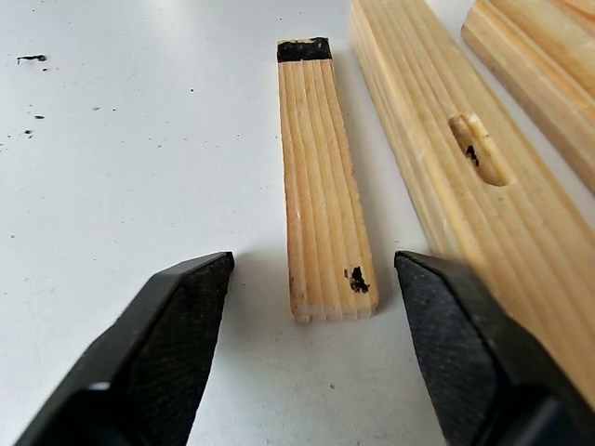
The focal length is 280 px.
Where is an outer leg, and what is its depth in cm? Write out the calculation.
Pixel: (446, 139)
Edge pixels: (426, 238), (539, 156)
Size in pixels = √((539 - 426)² + (238 - 156)²) = 140 px
Physical size ≈ 4.5 cm
Depth = focal length × physical size / size in pixels = 280 × 4.5 / 140 = 9.0 cm
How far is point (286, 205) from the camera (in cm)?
10.0
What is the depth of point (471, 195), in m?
0.09
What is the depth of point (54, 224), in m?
0.10
